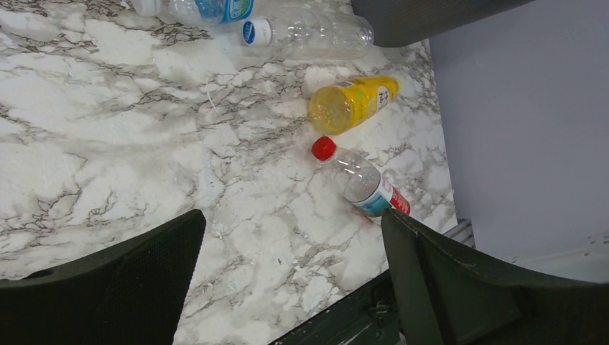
In the frame, the white cap seen at x=256, y=26 relative to the bottle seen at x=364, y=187 is on the left.
Sliding the white cap seen at x=256, y=26 over to the bottle would move it in the image in this vertical direction: down.
